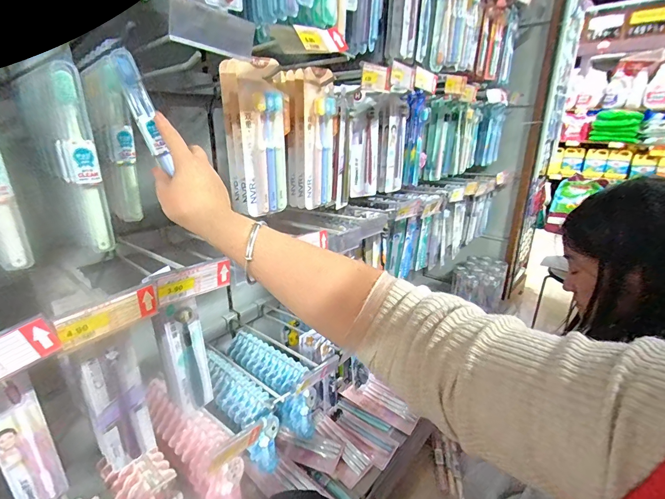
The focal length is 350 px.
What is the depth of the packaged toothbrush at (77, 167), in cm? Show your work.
Edge pixels: (56, 60), (97, 250)
Physical size across the view ≈ 20.6 cm
Size in the image = √((97 - 56)² + (250 - 60)²) = 194 px
Distance = focal length × physical size / size in the image = 350 × 20.6 / 194 = 37.2 cm
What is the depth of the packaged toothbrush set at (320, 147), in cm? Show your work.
Edge pixels: (320, 68), (320, 206)
Physical size across the view ≈ 24.6 cm
Size in the image = 206 - 68 = 138 px
Distance = focal length × physical size / size in the image = 350 × 24.6 / 138 = 62.4 cm
